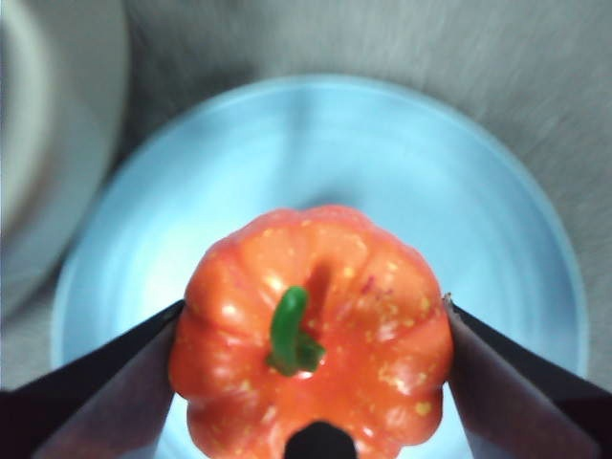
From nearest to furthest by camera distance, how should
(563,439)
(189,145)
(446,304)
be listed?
1. (563,439)
2. (446,304)
3. (189,145)

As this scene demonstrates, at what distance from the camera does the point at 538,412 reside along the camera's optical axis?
84 mm

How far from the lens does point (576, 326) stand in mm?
172

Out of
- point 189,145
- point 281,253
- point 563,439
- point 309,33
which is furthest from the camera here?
point 309,33

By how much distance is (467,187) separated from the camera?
0.613ft

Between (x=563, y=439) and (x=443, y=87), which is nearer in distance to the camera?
(x=563, y=439)

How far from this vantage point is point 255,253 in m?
0.099

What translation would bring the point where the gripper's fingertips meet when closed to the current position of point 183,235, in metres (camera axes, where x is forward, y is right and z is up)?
(0.053, -0.056, 0.023)

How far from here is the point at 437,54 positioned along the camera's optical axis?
20.1cm

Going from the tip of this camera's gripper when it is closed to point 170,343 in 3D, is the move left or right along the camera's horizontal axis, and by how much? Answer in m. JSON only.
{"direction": "left", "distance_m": 0.036}

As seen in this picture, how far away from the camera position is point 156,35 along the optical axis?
195mm

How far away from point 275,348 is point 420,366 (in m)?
0.032

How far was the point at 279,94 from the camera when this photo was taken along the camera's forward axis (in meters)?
0.172

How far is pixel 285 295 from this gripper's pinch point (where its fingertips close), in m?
0.049

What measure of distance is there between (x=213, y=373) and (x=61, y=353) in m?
0.099

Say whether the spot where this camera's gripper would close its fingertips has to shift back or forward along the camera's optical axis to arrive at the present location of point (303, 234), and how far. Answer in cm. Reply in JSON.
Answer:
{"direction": "back", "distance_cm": 3.3}

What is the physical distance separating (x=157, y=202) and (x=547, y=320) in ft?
0.555

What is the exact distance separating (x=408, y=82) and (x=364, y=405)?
15.2 centimetres

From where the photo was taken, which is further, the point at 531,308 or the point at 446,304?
the point at 531,308

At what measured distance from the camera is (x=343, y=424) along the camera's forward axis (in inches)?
3.71

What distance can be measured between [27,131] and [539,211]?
17.9 cm

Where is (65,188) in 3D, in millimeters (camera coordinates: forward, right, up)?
(137, -79, 12)

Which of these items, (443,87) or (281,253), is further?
(443,87)

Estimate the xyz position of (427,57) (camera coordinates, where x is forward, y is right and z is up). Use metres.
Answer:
(0.201, 0.053, 0.079)

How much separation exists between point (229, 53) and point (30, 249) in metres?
0.117

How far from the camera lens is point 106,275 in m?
0.174

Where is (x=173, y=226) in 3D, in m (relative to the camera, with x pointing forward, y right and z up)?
(0.185, -0.060, 0.001)
